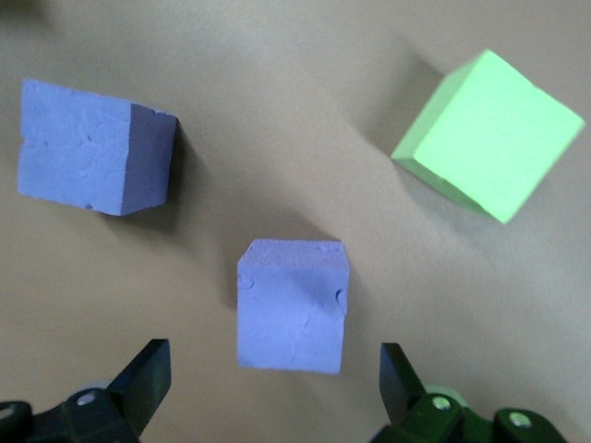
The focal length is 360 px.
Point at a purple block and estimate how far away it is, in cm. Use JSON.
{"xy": [292, 281], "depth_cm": 18.9}
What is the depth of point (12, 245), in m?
0.257
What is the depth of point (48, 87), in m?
0.179
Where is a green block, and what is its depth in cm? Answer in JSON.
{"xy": [489, 134], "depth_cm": 17.1}
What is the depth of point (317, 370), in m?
0.199
